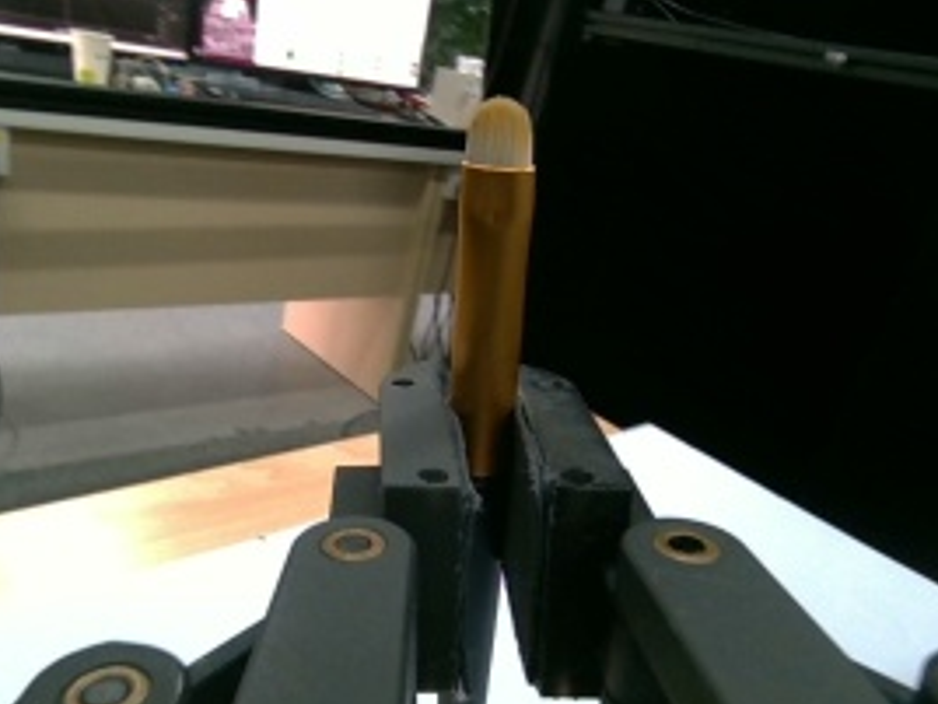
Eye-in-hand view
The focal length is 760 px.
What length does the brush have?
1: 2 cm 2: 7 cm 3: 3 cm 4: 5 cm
4
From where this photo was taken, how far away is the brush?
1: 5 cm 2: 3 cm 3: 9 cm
3
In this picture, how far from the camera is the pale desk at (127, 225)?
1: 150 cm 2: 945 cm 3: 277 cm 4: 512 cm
1
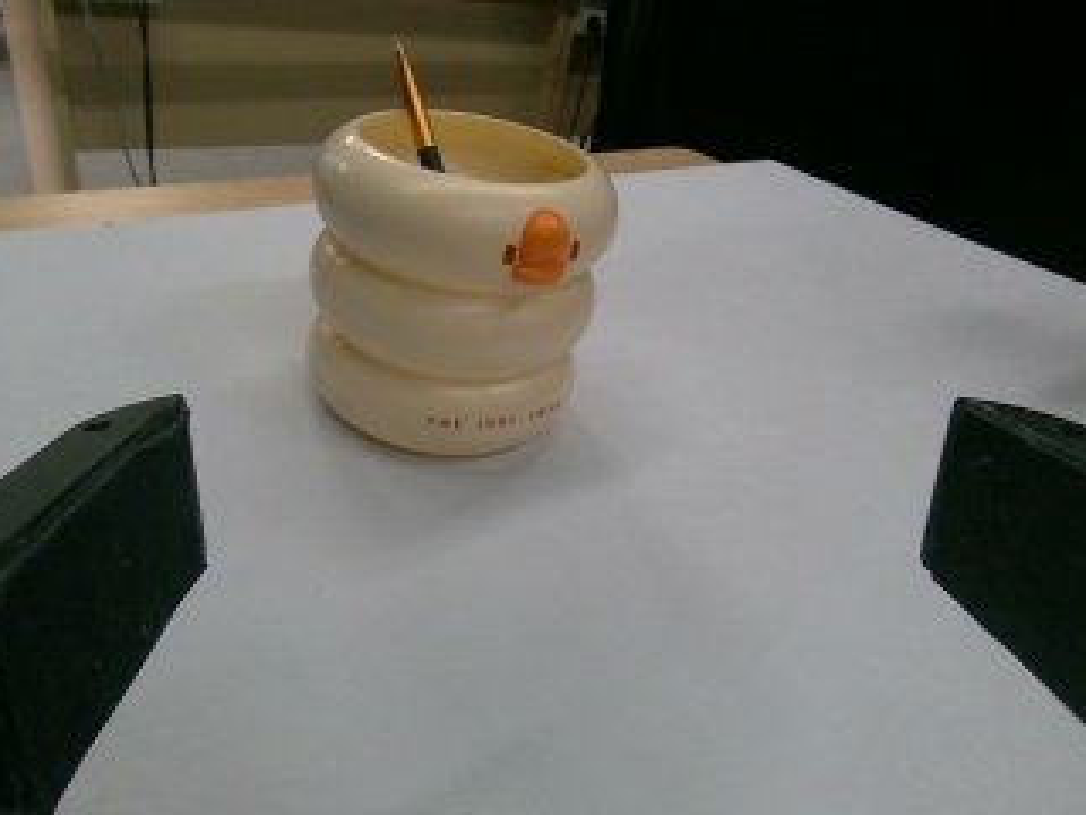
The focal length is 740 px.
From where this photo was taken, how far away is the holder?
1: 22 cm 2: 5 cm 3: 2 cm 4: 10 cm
1
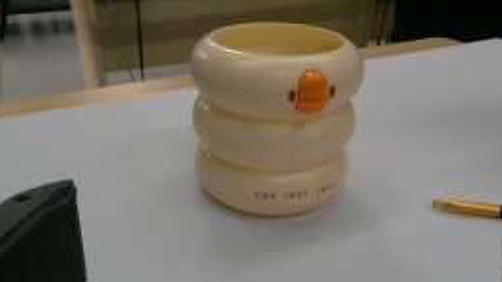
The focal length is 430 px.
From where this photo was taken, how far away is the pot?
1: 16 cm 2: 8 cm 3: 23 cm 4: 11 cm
3
